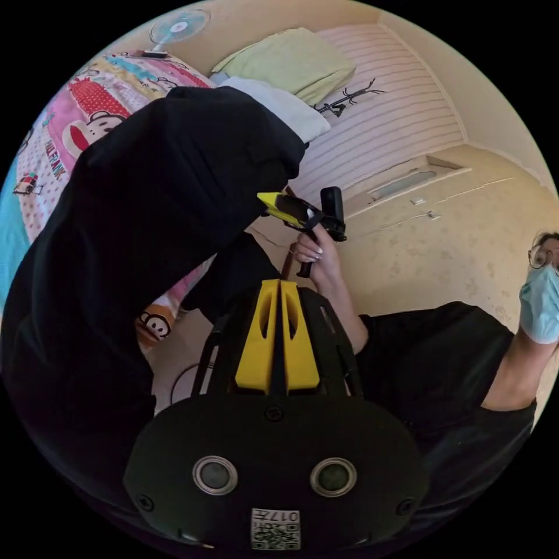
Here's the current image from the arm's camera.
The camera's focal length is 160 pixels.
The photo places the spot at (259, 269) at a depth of 398 mm.
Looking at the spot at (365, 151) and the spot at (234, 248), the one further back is the spot at (365, 151).
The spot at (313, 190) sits 2641 mm from the camera.
